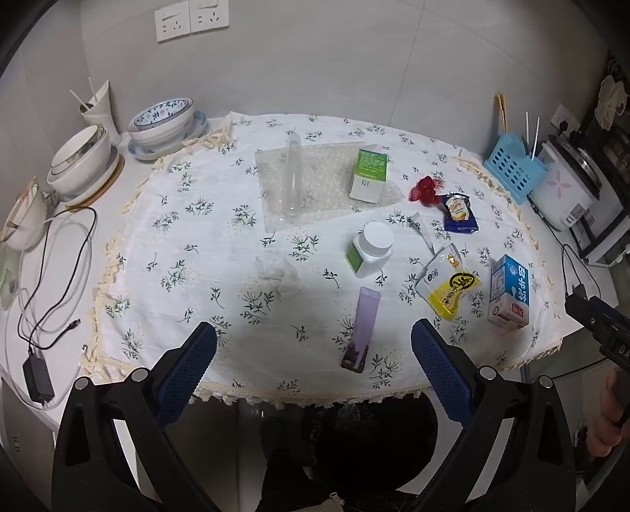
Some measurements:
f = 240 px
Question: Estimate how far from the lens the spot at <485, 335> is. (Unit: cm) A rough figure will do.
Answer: 28 cm.

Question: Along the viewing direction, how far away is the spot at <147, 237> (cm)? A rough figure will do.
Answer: 31 cm.

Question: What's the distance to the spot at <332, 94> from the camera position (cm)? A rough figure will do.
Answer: 46 cm.

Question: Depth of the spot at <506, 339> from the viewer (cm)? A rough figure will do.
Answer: 27 cm.

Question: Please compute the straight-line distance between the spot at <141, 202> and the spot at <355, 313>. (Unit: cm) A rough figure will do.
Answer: 38 cm.

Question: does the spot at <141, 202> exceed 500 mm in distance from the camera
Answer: No.

